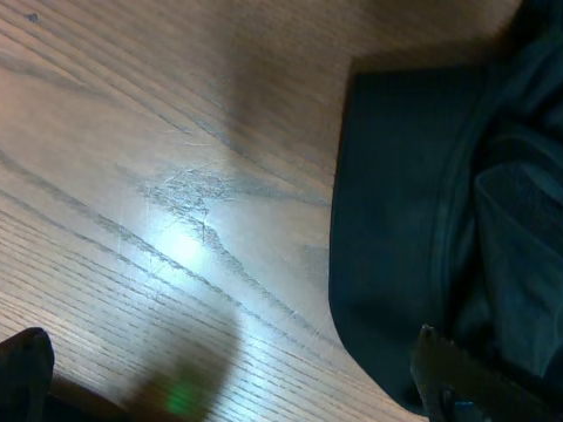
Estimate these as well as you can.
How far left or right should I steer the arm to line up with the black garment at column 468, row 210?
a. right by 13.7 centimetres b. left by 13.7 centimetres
a
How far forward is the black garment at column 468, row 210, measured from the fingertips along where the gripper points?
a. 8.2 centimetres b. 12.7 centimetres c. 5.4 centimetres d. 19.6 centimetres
b
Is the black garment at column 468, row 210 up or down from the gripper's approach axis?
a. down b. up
a
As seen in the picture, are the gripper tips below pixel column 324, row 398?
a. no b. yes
a
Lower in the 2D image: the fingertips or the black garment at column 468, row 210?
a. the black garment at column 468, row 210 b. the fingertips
b
